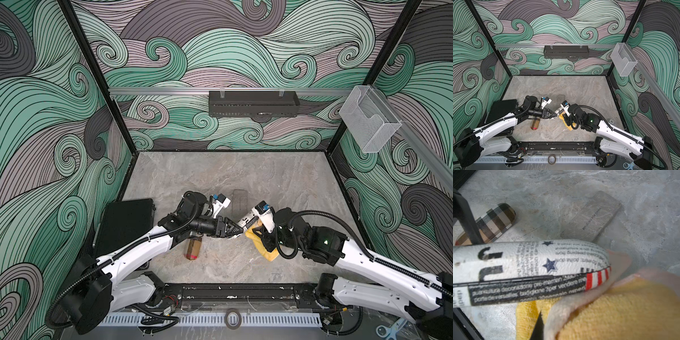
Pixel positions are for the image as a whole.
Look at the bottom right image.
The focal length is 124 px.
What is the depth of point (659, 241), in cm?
30.1
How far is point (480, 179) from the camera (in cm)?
40.7
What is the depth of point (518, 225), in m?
0.34
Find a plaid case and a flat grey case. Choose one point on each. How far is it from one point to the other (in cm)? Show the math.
Plaid case: pixel (492, 221), depth ≈ 30.1 cm
Flat grey case: pixel (593, 217), depth ≈ 29.2 cm
Offset across the image ≈ 24.4 cm
Depth offset = 30.1 - 29.2 = 0.9 cm
Distance = sqrt(offset across the image^2 + depth offset^2) = sqrt(24.4^2 + 0.9^2) = 24.4 cm
